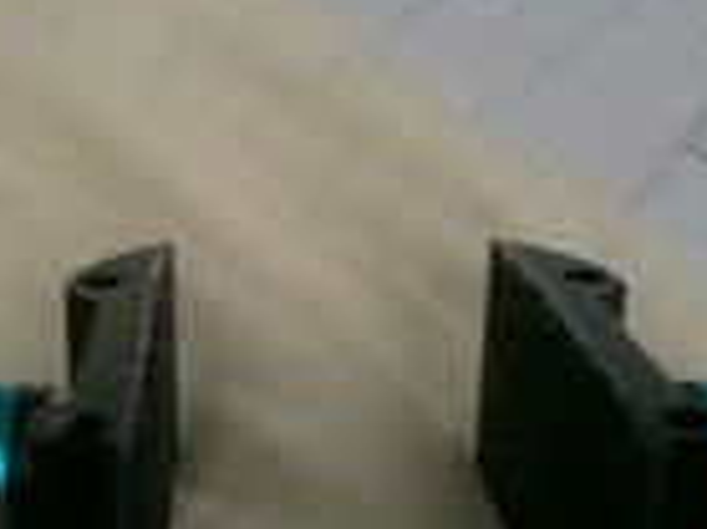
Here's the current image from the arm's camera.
So how far away from us is point column 617, row 287 in this picture? I need it in centimeters. A rough figure will do. Number only. Answer: 9
How far away from the viewer does point column 292, row 78 sit? I need it in centimeters. A rough figure will do. Number only. Answer: 15
Give me the depth of point column 668, row 78. I need it in centimeters. A rough figure will do. Number only. Answer: 15
how far point column 450, row 190 from point column 668, row 78
I need it in centimeters. A rough figure will do. Number only. Answer: 4
Point column 679, row 180 — depth? I need it in centimeters. A rough figure will do. Number only. Answer: 14
Tell me the distance between the camera and point column 653, row 231. I need it in centimeters. A rough figure will do. Number only. Answer: 14
What's the camera's distance to point column 450, row 190? I need it in centimeters. A rough figure will do. Number only. Answer: 14
